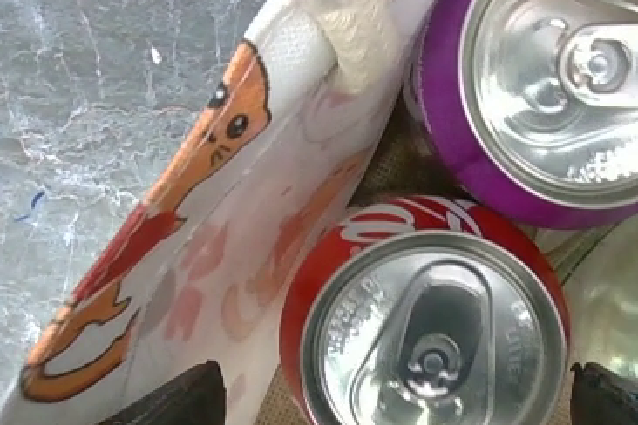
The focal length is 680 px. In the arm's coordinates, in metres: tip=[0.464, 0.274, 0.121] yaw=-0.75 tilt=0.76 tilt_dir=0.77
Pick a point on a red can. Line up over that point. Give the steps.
Red can: at (426, 352)
Where the gripper would land: (396, 387)
Offset right in the image ≈ 0.005 m
Offset up in the image ≈ 0.010 m
Image right, in the arm's axes = (cos(yaw), sin(yaw)) = (cos(-0.75), sin(-0.75)) = (0.732, -0.682)
Image up, in the arm's axes = (-sin(yaw), cos(yaw)) = (0.682, 0.732)
Move = offset right × image right + offset up × image up = 0.005 × (0.732, -0.682) + 0.010 × (0.682, 0.732) = (0.010, 0.004) m
Target = tip + move = (0.464, 0.274) + (0.010, 0.004) = (0.474, 0.278) m
Distance to move = √(0.010² + 0.004²) = 0.011 m
Lined up to begin with (within 0.02 m)? 0.011 < 0.02, so yes
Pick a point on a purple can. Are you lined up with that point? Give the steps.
Purple can: at (579, 60)
Where the gripper would land: (396, 387)
Offset right in the image ≈ 0.035 m
Offset up in the image ≈ 0.067 m
Image right, in the arm's axes = (cos(yaw), sin(yaw)) = (cos(-0.75), sin(-0.75)) = (0.732, -0.682)
Image up, in the arm's axes = (-sin(yaw), cos(yaw)) = (0.682, 0.732)
Move = offset right × image right + offset up × image up = 0.035 × (0.732, -0.682) + 0.067 × (0.682, 0.732) = (0.071, 0.025) m
Target = tip + move = (0.464, 0.274) + (0.071, 0.025) = (0.535, 0.299) m
Distance to move = √(0.071² + 0.025²) = 0.075 m
Lined up (within 0.02 m)? 0.075 ≥ 0.02, so no
